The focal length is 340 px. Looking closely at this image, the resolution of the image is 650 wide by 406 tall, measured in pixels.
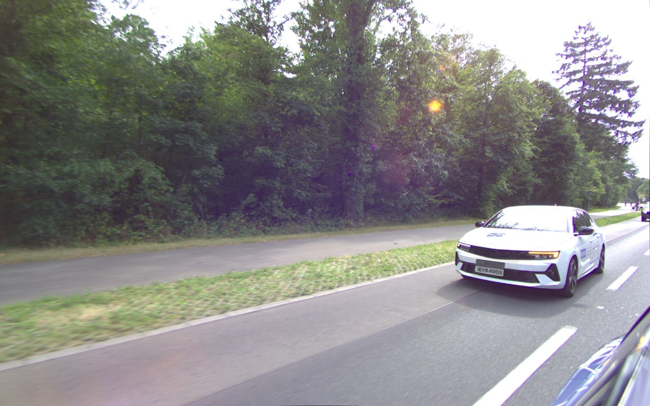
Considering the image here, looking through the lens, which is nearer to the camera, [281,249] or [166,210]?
[281,249]

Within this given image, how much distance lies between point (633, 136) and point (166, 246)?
201 ft

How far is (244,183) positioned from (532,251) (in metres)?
14.4

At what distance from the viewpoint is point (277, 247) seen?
9435 millimetres

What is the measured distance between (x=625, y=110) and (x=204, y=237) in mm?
63307

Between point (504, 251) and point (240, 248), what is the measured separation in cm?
629

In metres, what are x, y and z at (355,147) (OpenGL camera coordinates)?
(1.65, 2.39, -16.01)

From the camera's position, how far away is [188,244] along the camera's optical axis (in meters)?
9.50

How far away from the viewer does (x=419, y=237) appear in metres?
12.5

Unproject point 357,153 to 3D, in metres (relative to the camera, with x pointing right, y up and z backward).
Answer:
(1.77, 2.13, -16.26)

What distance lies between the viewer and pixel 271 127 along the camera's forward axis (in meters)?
13.3

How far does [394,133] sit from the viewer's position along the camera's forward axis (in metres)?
19.3

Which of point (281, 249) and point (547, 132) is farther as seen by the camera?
point (547, 132)

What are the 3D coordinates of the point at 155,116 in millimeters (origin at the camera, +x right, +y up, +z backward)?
(-5565, 2695, -11354)

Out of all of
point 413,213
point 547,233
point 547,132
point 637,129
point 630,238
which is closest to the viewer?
point 547,233

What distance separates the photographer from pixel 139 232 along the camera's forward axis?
10.4 metres

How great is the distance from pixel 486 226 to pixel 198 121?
1158 centimetres

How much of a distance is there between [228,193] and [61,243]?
9680mm

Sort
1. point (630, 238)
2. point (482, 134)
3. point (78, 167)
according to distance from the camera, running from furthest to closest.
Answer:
point (482, 134), point (630, 238), point (78, 167)

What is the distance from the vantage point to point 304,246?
968 centimetres

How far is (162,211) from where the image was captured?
37.8ft

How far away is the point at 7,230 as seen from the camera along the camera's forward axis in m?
8.75
